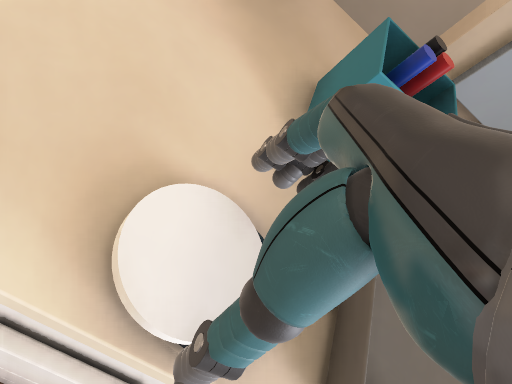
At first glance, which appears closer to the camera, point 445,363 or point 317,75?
point 445,363

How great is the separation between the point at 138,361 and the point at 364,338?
14.0cm

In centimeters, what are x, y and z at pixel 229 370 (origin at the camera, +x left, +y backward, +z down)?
(0.9, -12.8, 6.2)

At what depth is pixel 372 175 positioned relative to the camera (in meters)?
0.085

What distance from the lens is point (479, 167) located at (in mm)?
64

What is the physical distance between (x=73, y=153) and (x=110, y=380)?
0.187 m

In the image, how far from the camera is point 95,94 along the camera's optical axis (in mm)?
244

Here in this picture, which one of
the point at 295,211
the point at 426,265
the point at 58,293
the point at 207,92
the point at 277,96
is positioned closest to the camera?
the point at 426,265

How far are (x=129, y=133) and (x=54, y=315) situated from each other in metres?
0.121

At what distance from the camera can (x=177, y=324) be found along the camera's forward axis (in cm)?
17.9

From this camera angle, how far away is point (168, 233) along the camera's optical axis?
19.6 cm

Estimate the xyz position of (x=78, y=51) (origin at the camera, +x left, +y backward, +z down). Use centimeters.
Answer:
(12.1, -25.0, -9.6)

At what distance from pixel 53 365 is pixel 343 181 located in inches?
11.21

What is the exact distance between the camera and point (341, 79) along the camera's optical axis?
1.093ft

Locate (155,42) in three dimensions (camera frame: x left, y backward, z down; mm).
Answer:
(81, -294, -120)

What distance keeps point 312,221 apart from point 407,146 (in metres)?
0.028

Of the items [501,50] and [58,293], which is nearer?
[58,293]

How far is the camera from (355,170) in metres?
0.098

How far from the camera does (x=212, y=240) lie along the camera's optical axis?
8.25 inches

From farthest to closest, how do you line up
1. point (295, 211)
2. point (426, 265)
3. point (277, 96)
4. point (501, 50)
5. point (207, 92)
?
point (501, 50), point (277, 96), point (207, 92), point (295, 211), point (426, 265)

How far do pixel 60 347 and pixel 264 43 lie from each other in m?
0.338

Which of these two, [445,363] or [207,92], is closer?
[445,363]

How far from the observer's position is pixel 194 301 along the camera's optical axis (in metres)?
0.189
